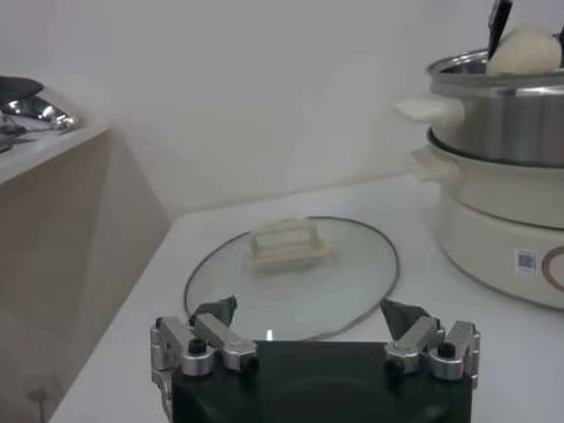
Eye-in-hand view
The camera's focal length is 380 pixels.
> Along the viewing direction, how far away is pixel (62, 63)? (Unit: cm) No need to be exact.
It's about 65 centimetres away.
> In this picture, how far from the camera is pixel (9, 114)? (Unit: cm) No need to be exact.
About 62 centimetres.
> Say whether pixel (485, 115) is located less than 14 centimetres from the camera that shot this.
nope
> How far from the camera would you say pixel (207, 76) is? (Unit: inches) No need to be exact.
Approximately 26 inches.
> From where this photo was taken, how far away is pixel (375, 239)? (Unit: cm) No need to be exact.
About 52 centimetres.
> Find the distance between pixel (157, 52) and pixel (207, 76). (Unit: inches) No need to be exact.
~3 inches
